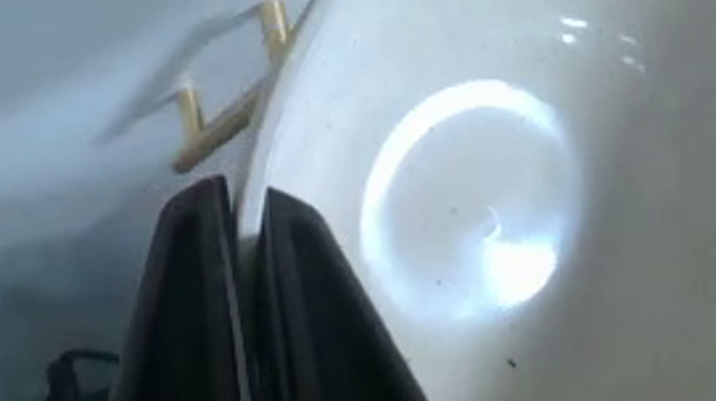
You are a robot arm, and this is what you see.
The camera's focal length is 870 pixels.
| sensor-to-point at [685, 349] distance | 20cm |
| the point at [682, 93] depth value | 20cm |
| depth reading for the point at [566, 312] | 20cm |
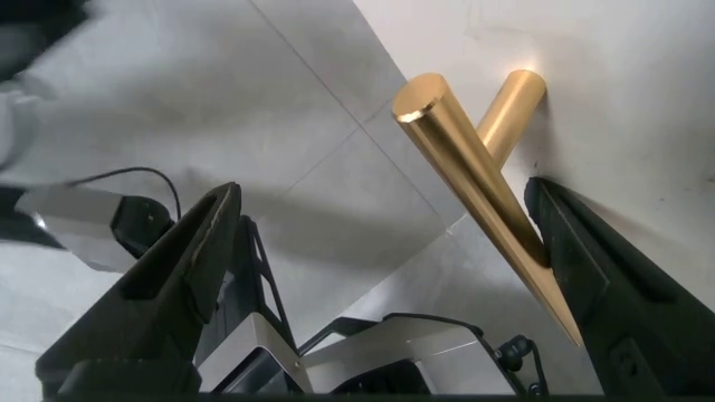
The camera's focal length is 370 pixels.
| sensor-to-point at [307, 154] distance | 70cm |
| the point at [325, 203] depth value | 78cm |
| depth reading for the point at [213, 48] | 56cm |
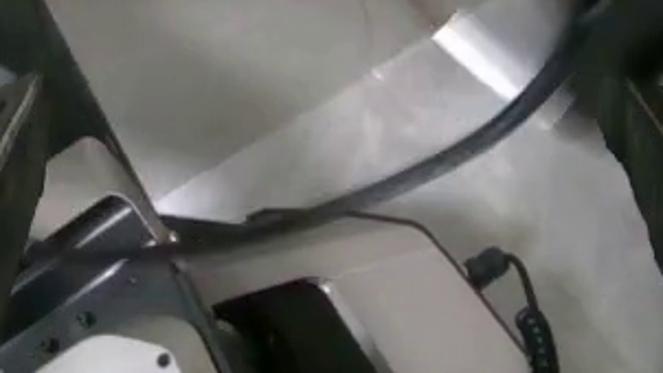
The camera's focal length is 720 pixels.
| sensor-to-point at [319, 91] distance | 95cm |
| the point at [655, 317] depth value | 76cm |
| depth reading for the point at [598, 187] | 83cm |
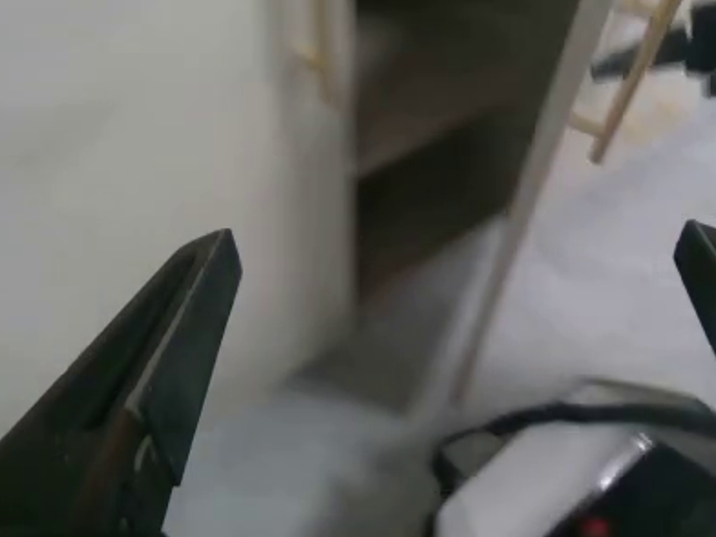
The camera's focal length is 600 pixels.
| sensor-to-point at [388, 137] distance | 61cm |
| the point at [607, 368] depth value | 92cm |
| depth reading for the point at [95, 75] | 39cm |
